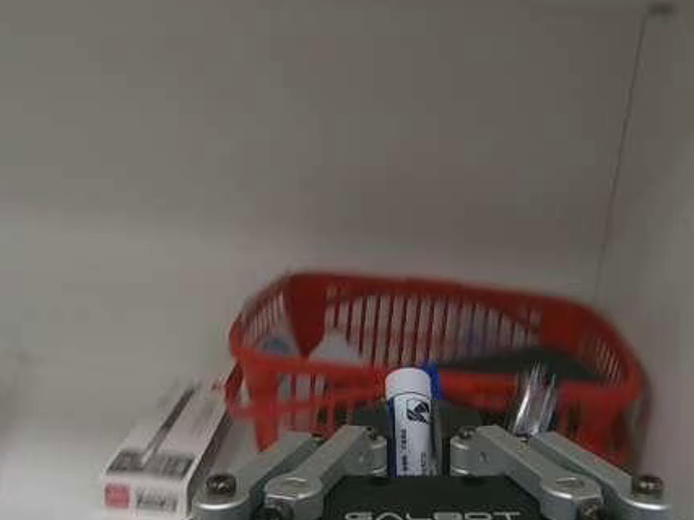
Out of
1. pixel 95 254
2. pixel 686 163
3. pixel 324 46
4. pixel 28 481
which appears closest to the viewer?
pixel 686 163

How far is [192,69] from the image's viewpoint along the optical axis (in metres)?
0.503

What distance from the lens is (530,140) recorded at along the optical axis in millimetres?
480

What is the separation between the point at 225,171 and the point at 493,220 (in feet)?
0.715

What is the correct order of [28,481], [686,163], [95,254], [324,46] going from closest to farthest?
[686,163], [28,481], [324,46], [95,254]

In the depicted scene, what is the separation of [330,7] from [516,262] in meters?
0.241

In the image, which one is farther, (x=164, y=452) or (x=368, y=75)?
(x=368, y=75)

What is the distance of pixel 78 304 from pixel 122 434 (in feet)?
0.479

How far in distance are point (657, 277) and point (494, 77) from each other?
0.637ft

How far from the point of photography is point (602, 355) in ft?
1.403

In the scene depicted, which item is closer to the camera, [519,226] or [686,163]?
[686,163]

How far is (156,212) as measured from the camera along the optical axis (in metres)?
0.539

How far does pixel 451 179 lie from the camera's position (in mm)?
497

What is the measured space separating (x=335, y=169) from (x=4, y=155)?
11.03 inches

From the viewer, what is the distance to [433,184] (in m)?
0.500

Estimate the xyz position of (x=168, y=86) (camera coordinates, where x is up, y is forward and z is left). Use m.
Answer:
(0.136, 0.510, 0.140)

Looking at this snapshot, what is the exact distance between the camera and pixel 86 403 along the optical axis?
0.521 meters

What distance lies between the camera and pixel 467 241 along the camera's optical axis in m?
0.507

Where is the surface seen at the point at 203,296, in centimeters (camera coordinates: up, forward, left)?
(-3.1, 55.2, 12.2)

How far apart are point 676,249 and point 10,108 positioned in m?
0.509

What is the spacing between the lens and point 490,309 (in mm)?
506

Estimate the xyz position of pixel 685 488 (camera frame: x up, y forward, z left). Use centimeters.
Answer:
(-11.1, 29.7, -16.4)
